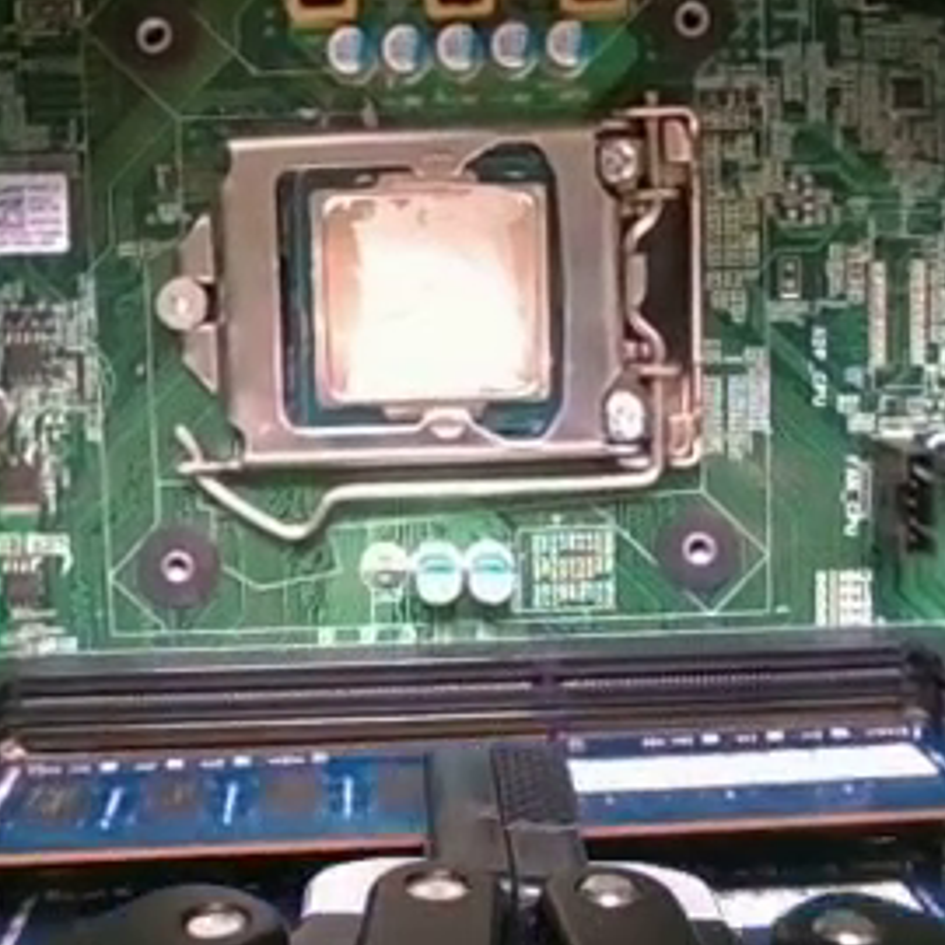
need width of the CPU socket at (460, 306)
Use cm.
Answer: Something like 5.1 cm.
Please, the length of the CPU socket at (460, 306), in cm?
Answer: I'd guess 7.3 cm.
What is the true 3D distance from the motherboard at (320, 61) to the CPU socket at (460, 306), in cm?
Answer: About 3.9 cm apart.
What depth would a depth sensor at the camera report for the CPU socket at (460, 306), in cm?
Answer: 19.2 cm.
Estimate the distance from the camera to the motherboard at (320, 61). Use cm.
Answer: Roughly 19.3 cm.
